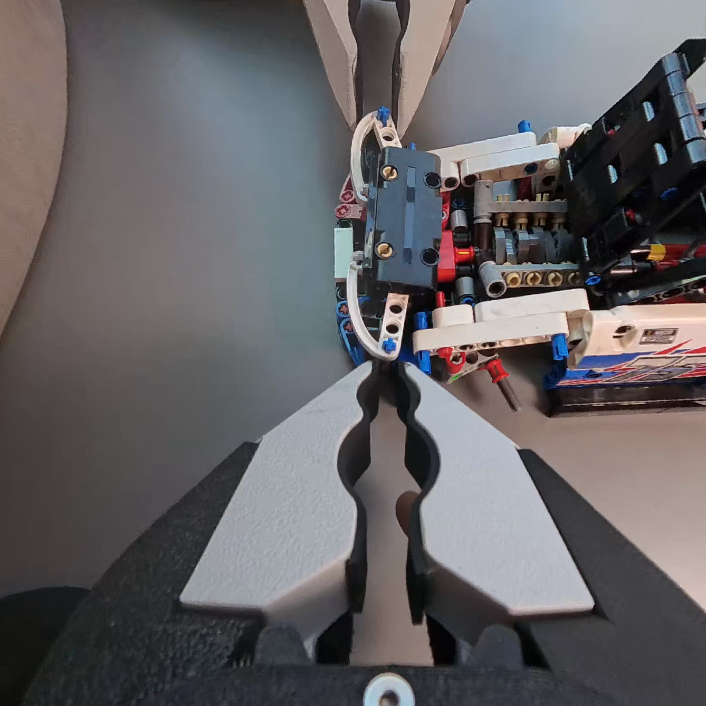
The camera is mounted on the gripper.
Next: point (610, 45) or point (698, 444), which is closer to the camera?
Point (698, 444)
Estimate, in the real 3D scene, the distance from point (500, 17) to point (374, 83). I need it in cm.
About 9.4 centimetres
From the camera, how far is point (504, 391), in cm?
About 16.5 centimetres
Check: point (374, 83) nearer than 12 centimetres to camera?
Nope
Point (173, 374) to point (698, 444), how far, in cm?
About 22.8 centimetres
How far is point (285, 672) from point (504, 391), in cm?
About 13.8 centimetres
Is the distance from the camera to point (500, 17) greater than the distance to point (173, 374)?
Yep
